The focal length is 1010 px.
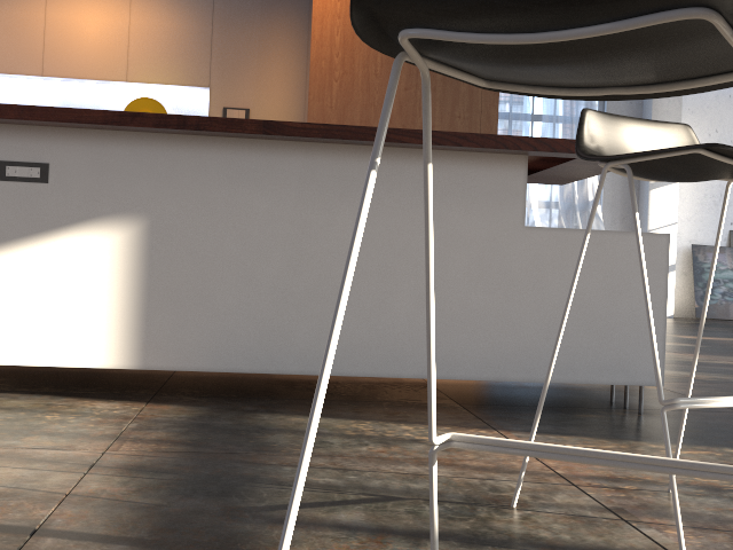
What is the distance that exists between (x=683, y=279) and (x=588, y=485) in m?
13.9

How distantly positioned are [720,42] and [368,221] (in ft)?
8.49

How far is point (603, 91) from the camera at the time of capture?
1183 millimetres

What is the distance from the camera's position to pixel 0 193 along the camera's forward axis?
11.2 feet

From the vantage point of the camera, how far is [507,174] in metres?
3.57

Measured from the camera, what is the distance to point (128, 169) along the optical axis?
3444mm

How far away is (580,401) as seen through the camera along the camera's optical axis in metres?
3.98

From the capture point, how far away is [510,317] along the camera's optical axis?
358 cm

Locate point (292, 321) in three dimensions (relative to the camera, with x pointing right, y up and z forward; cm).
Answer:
(-25, -16, 350)

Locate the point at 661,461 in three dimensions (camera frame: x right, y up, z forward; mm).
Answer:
(333, -210, 1140)

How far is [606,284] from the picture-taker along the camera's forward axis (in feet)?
11.9

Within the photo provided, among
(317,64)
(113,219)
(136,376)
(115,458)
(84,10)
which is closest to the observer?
(115,458)

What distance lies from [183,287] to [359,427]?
83 cm

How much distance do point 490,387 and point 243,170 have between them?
5.05 ft

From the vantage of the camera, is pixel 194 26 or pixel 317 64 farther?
pixel 194 26

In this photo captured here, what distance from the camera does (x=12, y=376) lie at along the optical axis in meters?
4.02

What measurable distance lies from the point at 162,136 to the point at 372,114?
7.67ft

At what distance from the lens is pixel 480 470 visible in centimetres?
247

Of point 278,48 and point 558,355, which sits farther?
point 278,48

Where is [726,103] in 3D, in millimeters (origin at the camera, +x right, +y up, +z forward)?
(5577, 2652, 15537)

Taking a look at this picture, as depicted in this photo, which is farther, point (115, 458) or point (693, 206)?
point (693, 206)

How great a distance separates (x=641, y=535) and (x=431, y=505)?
0.78 m

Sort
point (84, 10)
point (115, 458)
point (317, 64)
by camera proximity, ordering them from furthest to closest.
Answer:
1. point (84, 10)
2. point (317, 64)
3. point (115, 458)
